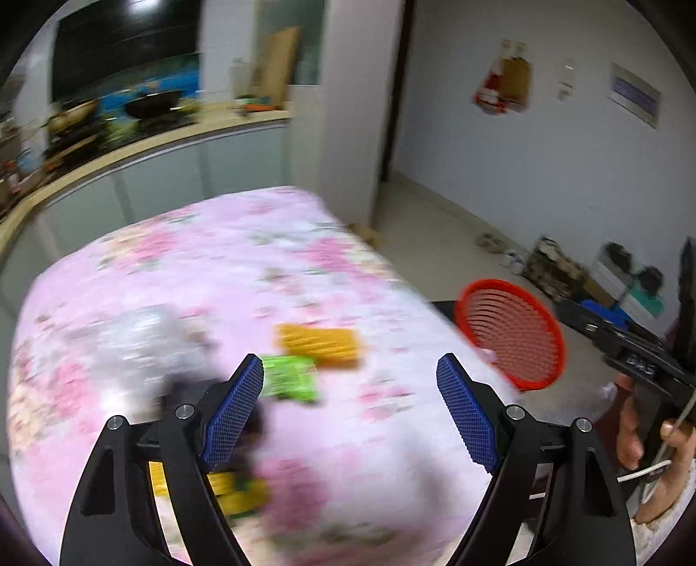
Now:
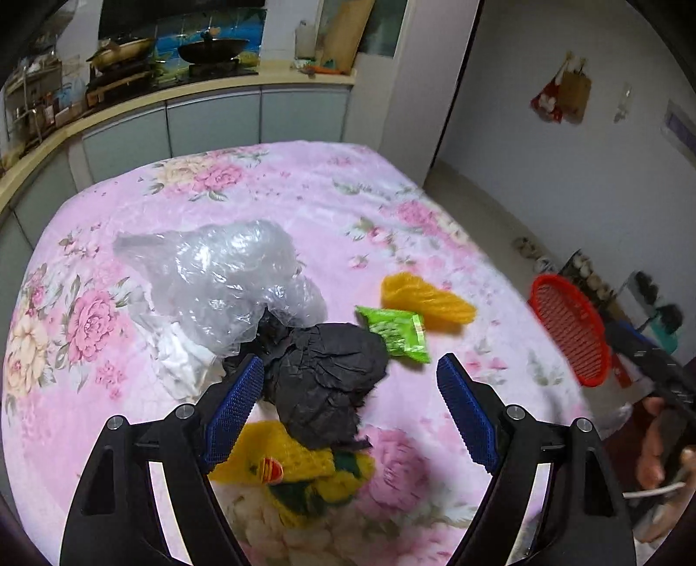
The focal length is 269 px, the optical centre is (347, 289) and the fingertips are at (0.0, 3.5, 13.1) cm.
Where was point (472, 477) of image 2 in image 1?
[369, 499]
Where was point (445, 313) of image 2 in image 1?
[328, 353]
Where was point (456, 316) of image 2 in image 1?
[340, 354]
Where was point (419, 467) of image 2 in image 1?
[317, 491]
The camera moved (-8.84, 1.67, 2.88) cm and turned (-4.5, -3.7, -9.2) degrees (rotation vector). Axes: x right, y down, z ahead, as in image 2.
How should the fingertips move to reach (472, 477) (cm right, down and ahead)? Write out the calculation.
Same point in image 1: (369, 499)
Lens distortion: too large to triangulate
Depth ≈ 14.8 cm
Right of the camera ≈ 9.3 cm
Down from the camera ≈ 14.0 cm
From the fingertips = (right, down, depth) - fingertips = (9.3, 14.0, 14.8) - (0.0, 3.5, 13.1) = (9.3, 10.5, 1.7) cm
Between the fingers? no
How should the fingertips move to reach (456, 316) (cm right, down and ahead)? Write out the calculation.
Same point in image 1: (340, 354)
Lens distortion: too large to triangulate
Depth ≈ 20.8 cm
Right of the camera ≈ 9.0 cm
Down from the camera ≈ 2.2 cm
From the fingertips = (right, down, depth) - fingertips = (9.0, 2.2, 20.8) - (0.0, 3.5, 13.1) = (9.0, -1.3, 7.7) cm
Between the fingers? no
